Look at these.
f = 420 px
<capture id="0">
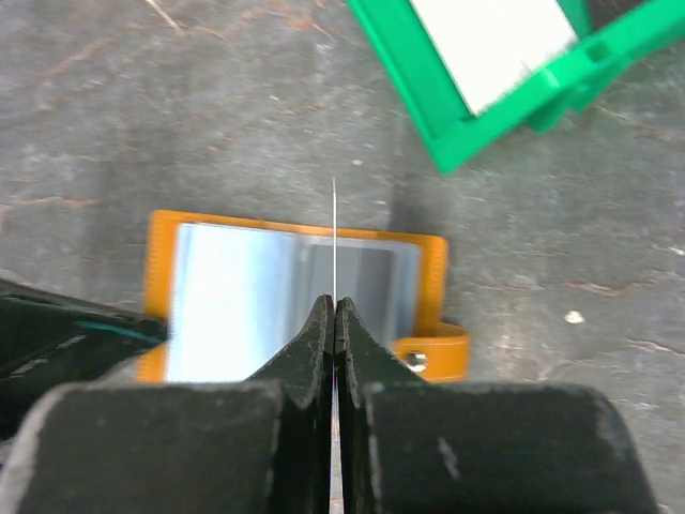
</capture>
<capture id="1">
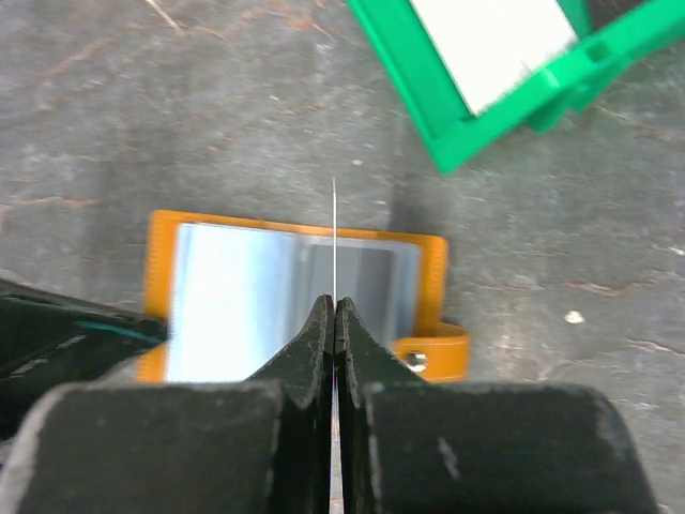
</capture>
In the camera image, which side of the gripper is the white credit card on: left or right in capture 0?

right

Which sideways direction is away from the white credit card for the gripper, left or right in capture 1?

left

